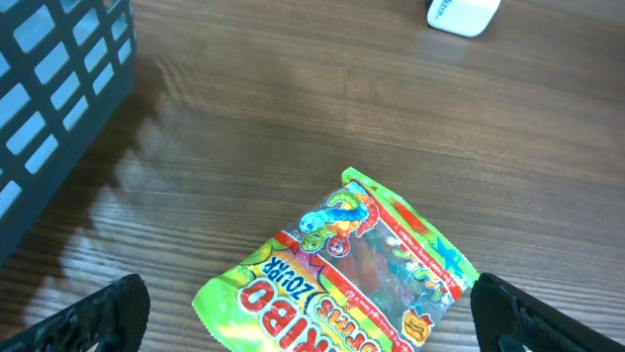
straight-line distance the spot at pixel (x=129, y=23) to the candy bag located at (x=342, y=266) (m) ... 0.248
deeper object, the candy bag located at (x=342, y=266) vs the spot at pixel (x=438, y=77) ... spot at pixel (x=438, y=77)
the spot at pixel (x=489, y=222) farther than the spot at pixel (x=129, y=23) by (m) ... 0.056
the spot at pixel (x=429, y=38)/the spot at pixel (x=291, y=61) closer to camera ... spot at pixel (x=291, y=61)
